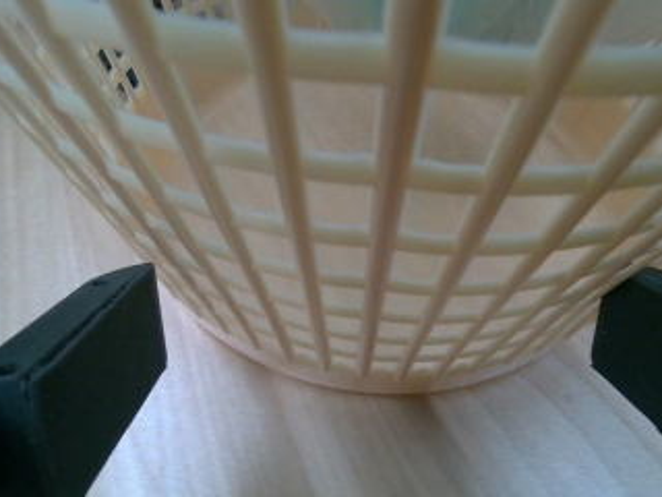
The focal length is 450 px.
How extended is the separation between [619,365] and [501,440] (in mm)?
56

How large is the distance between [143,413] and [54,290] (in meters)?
0.059

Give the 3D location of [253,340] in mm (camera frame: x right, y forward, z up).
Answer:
(-19, 113, -23)

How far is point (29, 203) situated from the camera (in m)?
0.183

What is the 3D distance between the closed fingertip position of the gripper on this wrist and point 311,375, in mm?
43

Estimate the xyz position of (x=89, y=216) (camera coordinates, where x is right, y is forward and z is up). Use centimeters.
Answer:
(-9.6, 18.0, 1.3)

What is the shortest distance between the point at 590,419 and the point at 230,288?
0.115 meters

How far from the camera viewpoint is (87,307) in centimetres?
7.1

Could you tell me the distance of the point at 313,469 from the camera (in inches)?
4.97

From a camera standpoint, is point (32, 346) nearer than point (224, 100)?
Yes

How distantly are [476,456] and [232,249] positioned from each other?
101mm

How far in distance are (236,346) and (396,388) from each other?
5.1 centimetres

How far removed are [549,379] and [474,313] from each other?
0.263 ft

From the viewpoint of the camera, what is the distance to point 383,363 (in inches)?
4.23

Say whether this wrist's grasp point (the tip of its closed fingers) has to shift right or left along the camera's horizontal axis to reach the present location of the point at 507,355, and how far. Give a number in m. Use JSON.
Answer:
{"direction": "right", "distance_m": 0.034}

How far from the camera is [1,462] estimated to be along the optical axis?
0.056 metres

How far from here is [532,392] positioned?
0.453ft

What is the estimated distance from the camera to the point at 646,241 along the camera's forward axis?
66 mm

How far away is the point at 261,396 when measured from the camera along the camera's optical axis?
13.8 cm

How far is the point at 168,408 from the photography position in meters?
0.136

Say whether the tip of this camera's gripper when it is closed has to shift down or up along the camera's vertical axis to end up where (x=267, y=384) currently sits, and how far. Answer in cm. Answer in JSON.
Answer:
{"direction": "down", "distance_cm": 3.6}

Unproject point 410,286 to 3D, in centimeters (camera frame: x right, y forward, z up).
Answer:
(1.2, 6.8, -0.6)

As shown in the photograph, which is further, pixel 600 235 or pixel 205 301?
pixel 205 301

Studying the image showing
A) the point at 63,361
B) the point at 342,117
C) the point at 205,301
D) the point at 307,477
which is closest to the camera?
the point at 63,361

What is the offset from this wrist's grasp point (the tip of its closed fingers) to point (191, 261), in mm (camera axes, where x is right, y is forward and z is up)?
(-36, -29, 4)

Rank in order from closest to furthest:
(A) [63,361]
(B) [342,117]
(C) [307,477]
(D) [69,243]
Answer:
(A) [63,361] < (C) [307,477] < (D) [69,243] < (B) [342,117]

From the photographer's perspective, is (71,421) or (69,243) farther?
(69,243)
